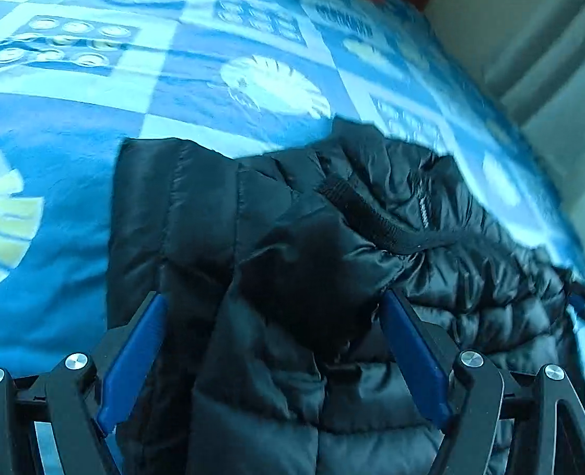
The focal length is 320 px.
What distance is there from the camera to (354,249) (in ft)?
0.40

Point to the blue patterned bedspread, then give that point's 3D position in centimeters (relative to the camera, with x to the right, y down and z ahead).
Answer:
(9, 112), at (-21.7, -9.1, 15.9)

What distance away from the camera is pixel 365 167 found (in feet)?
0.91

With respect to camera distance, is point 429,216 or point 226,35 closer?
point 429,216

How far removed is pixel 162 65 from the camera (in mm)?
267

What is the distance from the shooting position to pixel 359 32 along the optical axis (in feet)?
2.04

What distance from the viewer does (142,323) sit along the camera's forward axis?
91 mm

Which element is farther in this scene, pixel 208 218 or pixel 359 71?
pixel 359 71

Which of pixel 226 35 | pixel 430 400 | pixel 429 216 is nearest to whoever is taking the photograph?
pixel 430 400

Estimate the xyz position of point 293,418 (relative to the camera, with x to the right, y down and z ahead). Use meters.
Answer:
(0.002, 0.083, 0.130)

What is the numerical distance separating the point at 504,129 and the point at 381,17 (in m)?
0.56

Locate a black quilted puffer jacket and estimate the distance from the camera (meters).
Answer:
(323,279), 0.122 meters

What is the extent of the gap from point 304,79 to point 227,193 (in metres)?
0.28

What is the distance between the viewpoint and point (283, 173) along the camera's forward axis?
230 mm

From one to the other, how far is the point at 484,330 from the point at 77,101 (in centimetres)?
37.6

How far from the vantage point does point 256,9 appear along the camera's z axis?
45.9cm

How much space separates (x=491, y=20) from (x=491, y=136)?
2.667 ft

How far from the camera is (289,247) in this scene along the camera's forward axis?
12.1 cm

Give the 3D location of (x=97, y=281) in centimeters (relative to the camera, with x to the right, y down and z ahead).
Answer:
(-10.4, 2.6, 14.9)
